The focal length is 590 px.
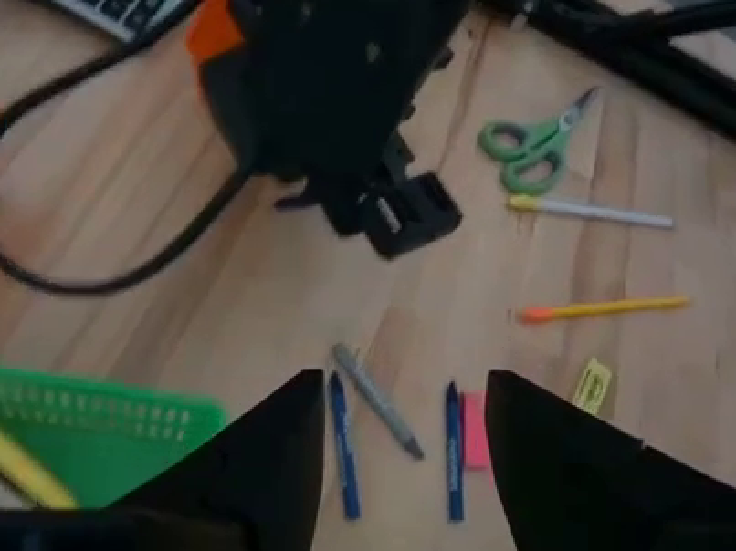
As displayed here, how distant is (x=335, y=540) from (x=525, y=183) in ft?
1.067

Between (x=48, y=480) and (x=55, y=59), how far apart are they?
11.32 inches

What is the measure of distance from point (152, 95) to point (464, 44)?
0.299 m

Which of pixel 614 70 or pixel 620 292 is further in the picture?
pixel 614 70

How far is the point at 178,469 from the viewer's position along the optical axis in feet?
0.220

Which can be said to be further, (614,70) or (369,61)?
(614,70)

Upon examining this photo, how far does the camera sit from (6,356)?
0.313 metres

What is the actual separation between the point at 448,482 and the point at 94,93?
35.1 cm

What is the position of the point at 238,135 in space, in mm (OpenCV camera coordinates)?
(-58, -62, 267)

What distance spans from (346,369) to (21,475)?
185 millimetres

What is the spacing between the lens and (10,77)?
390 mm

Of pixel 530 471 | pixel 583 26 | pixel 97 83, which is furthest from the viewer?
pixel 583 26

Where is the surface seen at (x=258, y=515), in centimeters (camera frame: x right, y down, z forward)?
(-1.1, 2.5, 5.9)

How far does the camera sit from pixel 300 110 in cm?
23.2

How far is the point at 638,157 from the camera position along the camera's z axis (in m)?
0.581

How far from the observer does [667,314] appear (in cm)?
49.7

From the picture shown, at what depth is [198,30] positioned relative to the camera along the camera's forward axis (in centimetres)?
39.1

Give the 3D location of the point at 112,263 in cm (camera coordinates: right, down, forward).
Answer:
(-15.5, -0.7, 35.7)

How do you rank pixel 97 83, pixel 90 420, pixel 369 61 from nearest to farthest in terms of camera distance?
pixel 369 61
pixel 90 420
pixel 97 83

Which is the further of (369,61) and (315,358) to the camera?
(315,358)

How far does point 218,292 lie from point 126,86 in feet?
0.557

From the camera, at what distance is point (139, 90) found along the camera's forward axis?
0.421 meters

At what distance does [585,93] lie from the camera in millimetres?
599
